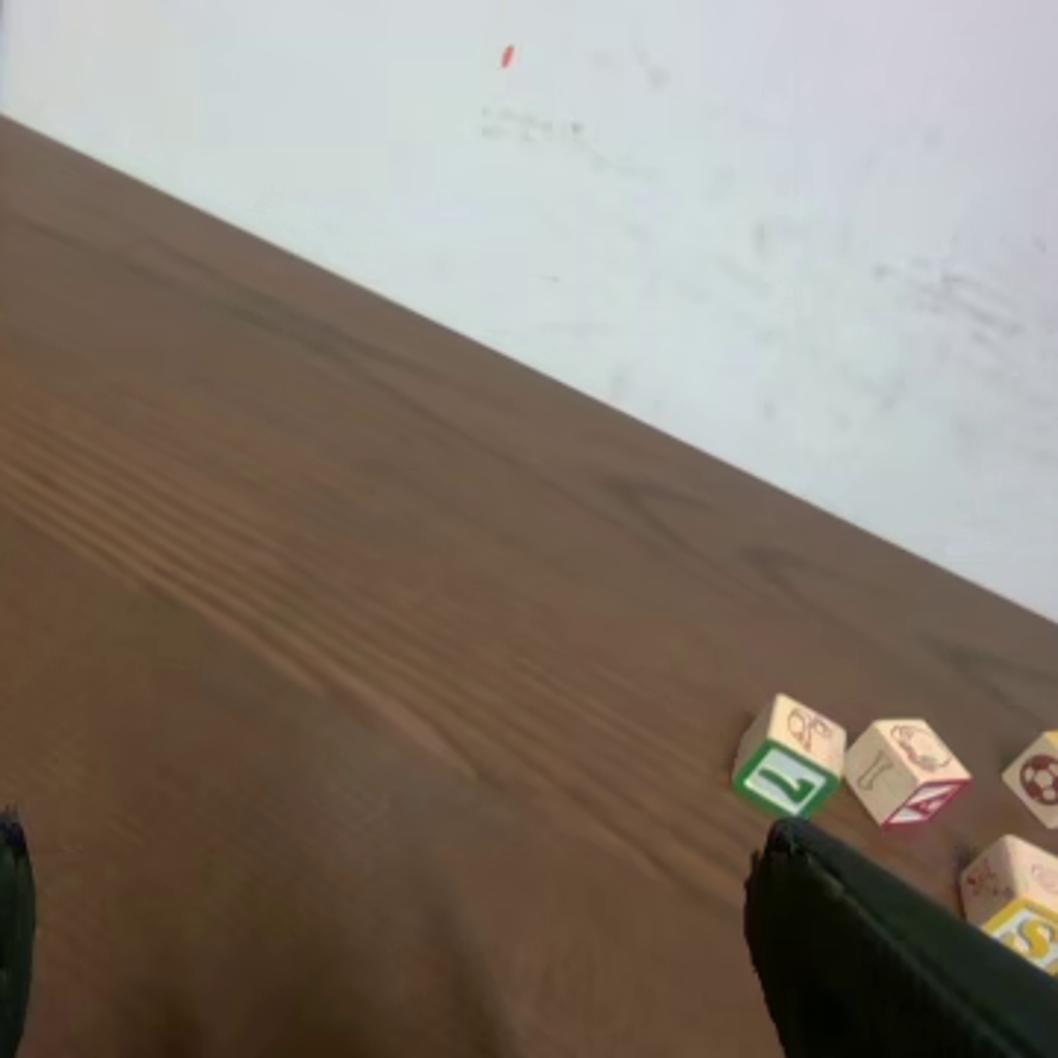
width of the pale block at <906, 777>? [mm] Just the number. 39
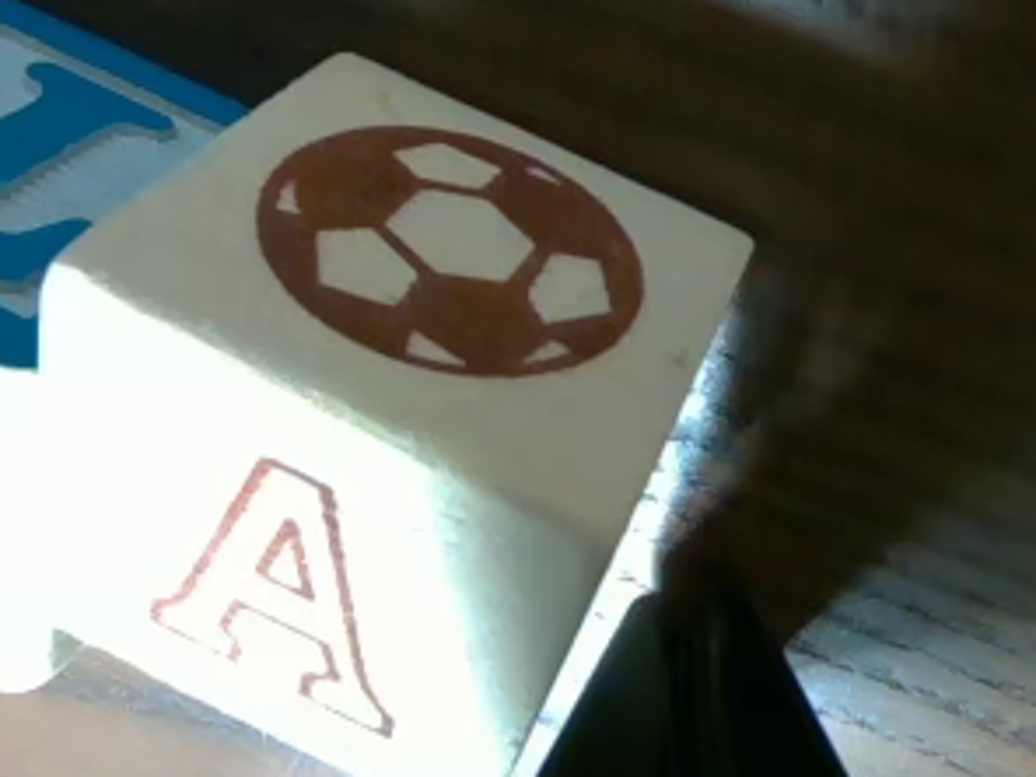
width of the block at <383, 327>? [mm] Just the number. 31
